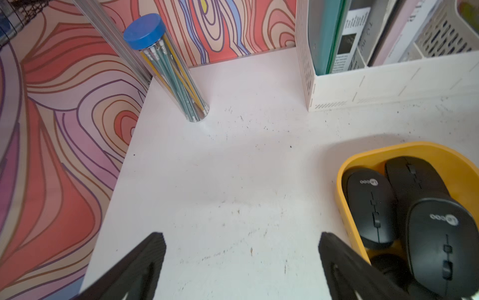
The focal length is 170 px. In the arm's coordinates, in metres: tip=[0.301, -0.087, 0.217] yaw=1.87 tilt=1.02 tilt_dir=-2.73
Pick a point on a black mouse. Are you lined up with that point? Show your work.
Black mouse: at (366, 186)
Spot straight below the gripper: (264, 250)
Error right in the picture ≈ 0.151 m
Error up in the picture ≈ 0.069 m
Picture right, in the arm's axes = (cos(yaw), sin(yaw)) = (cos(1.87), sin(1.87)) = (-0.295, 0.956)
Picture up, in the arm's axes = (-sin(yaw), cos(yaw)) = (-0.956, -0.295)
Move = error right × picture right + error up × picture up = 0.151 × (-0.295, 0.956) + 0.069 × (-0.956, -0.295) = (-0.111, 0.124) m
Target = tip + move = (0.301, -0.087) + (-0.111, 0.124) = (0.190, 0.037) m
Distance to move = √((-0.111)² + 0.124²) = 0.166 m
Lined up (within 0.02 m)? 0.166 ≥ 0.02, so no
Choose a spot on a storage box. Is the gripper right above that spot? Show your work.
Storage box: at (426, 150)
Spot straight below the gripper: (264, 250)
Error right in the picture ≈ 0.240 m
Error up in the picture ≈ 0.109 m
Picture right, in the arm's axes = (cos(yaw), sin(yaw)) = (cos(1.87), sin(1.87)) = (-0.295, 0.956)
Picture up, in the arm's axes = (-sin(yaw), cos(yaw)) = (-0.956, -0.295)
Move = error right × picture right + error up × picture up = 0.240 × (-0.295, 0.956) + 0.109 × (-0.956, -0.295) = (-0.175, 0.197) m
Target = tip + move = (0.301, -0.087) + (-0.175, 0.197) = (0.126, 0.110) m
Distance to move = √((-0.175)² + 0.197²) = 0.264 m
Lined up (within 0.02 m)? 0.264 ≥ 0.02, so no
